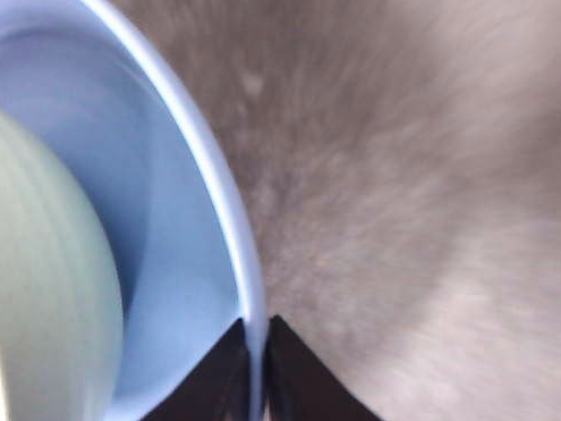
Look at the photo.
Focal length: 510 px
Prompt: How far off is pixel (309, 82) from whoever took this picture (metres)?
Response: 0.186

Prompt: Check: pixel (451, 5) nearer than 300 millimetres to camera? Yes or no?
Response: Yes.

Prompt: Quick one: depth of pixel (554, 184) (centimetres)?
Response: 15.3

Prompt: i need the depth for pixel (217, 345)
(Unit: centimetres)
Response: 10.7

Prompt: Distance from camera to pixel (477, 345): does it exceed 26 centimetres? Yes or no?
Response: No.

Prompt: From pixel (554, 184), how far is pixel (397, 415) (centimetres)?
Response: 9.0

